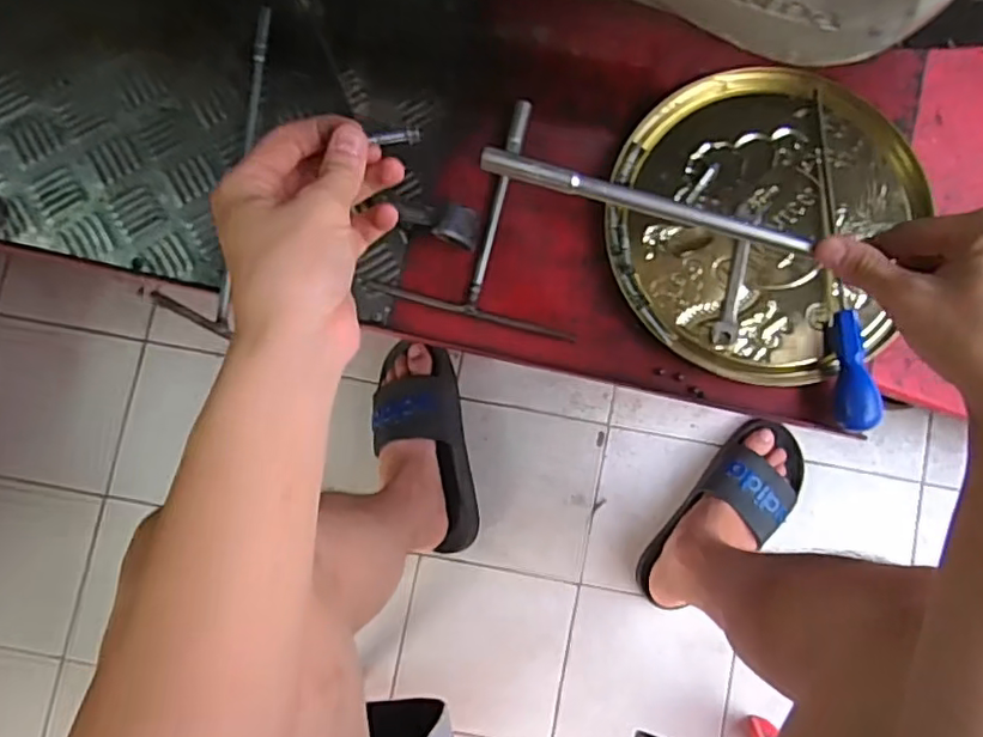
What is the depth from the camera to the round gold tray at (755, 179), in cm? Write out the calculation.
Edge pixels: (606, 210), (934, 210)
Actual size across the view ~ 26.9 cm
Size in the image = 934 - 606 = 328 px
Focal length ~ 710 px
Depth = focal length * actual size / size in the image = 710 * 26.9 / 328 = 58.2 cm
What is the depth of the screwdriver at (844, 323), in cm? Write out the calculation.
Edge pixels: (821, 93), (859, 434)
Actual size across the view ~ 27.5 cm
Size in the image = sqrt((859 - 821)**2 + (434 - 93)**2) = 343 px
Depth = focal length * actual size / size in the image = 710 * 27.5 / 343 = 56.9 cm
